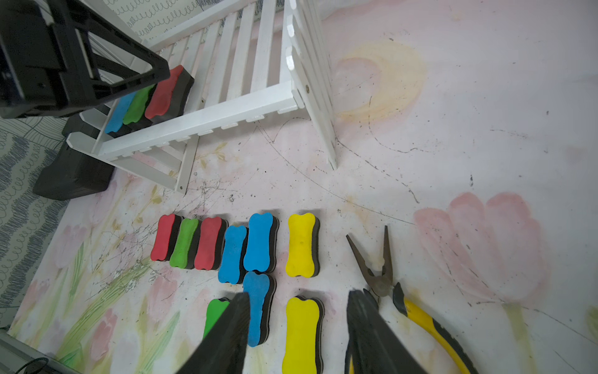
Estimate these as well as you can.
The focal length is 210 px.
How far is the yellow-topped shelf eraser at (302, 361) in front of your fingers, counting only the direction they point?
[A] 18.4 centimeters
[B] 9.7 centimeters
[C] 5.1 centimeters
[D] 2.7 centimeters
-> [C]
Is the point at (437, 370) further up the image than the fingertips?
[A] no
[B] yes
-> [A]
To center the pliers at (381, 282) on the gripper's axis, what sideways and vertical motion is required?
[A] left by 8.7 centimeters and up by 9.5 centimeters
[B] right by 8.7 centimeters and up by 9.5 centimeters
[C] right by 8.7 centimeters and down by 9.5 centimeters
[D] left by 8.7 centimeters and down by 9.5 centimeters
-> [C]
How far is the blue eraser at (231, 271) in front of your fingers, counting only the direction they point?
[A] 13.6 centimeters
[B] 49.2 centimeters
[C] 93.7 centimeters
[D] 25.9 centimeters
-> [A]
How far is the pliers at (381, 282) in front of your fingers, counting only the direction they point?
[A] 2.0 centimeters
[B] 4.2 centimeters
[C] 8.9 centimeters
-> [C]
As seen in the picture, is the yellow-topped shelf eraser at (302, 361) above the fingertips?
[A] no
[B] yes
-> [A]
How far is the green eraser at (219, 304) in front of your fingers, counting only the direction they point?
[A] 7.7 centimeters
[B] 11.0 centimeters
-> [B]
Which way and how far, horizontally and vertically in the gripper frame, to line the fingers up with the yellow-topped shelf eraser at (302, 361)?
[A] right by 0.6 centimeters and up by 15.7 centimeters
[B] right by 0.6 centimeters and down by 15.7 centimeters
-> [B]
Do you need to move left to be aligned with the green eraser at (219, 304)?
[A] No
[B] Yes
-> [B]
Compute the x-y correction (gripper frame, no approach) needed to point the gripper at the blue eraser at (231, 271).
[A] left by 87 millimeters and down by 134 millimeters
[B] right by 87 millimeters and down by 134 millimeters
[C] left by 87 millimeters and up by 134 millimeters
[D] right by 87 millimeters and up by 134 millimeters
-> [A]
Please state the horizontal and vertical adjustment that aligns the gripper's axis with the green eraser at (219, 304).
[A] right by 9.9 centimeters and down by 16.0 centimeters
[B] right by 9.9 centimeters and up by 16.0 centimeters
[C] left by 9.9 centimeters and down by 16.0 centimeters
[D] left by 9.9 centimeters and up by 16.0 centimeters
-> [C]
